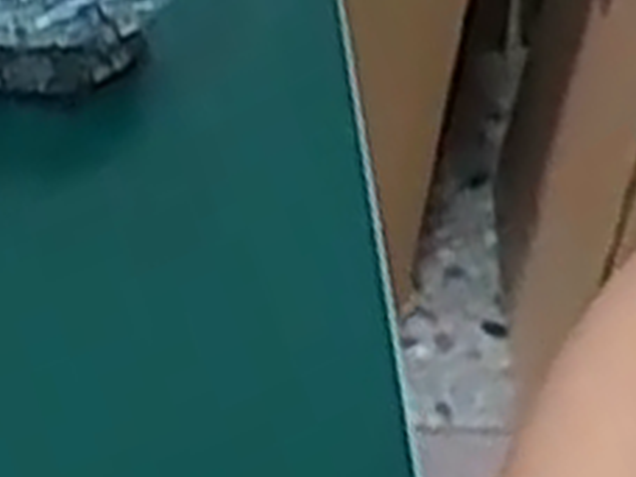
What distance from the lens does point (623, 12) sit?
4.844 feet

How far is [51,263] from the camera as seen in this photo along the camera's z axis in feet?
1.868

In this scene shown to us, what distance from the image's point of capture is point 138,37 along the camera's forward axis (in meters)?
0.528

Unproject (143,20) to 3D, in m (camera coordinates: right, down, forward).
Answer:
(-0.049, -0.062, 0.528)

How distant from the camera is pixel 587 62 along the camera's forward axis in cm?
149.4

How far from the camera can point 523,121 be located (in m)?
1.735

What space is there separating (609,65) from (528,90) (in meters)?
0.250

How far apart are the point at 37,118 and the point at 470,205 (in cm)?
126.3

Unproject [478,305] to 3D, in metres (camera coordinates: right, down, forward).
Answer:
(0.142, 0.060, 1.714)

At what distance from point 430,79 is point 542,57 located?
0.714 ft

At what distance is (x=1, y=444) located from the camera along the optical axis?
0.623 m

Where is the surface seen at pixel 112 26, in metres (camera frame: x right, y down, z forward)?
(-0.057, -0.059, 0.521)

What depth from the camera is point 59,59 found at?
1.688ft

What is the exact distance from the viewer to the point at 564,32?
1.689 meters

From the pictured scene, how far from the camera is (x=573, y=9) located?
1.695 m
